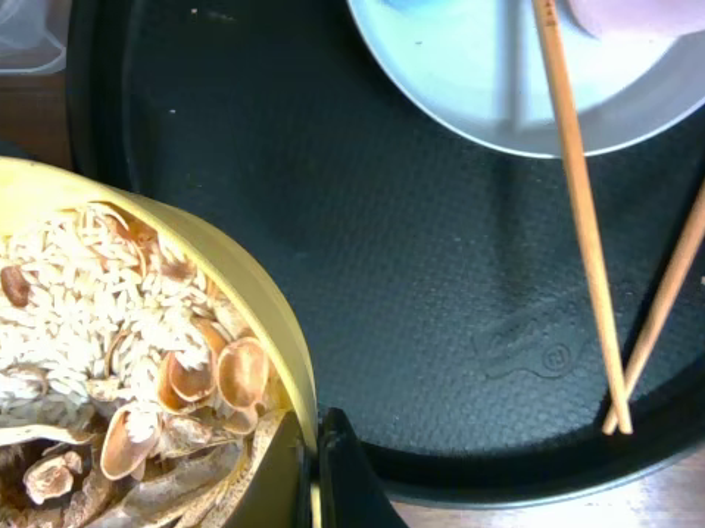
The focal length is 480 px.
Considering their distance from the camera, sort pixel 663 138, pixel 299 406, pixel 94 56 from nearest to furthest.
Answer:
pixel 299 406
pixel 94 56
pixel 663 138

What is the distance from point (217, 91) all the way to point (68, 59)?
6.3 centimetres

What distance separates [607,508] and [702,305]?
114 millimetres

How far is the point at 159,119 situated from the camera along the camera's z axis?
207mm

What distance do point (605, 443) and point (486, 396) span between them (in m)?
0.063

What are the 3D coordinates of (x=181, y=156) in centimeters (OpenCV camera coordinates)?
(-7.7, -4.8, 21.0)

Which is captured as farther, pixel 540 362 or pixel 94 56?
pixel 540 362

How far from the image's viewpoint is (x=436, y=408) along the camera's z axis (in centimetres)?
23.5

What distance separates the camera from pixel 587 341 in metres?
0.235

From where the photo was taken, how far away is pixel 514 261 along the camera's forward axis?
0.227 meters

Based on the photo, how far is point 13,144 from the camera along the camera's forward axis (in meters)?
0.204

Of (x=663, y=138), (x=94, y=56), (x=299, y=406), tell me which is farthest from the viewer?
(x=663, y=138)

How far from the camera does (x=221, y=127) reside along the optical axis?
21.0cm

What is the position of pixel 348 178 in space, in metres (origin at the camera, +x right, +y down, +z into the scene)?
(-0.002, -0.039, 0.217)

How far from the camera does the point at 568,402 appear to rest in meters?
0.239

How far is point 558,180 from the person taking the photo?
0.223 meters

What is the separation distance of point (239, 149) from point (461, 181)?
0.101 m

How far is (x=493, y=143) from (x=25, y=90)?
0.680 feet

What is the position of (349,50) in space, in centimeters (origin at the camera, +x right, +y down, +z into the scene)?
(-0.2, -9.3, 20.9)

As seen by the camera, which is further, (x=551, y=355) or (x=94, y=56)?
(x=551, y=355)

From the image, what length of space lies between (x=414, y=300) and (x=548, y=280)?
2.49 inches

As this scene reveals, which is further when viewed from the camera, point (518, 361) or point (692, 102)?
point (518, 361)

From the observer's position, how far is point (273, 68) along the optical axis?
208 millimetres
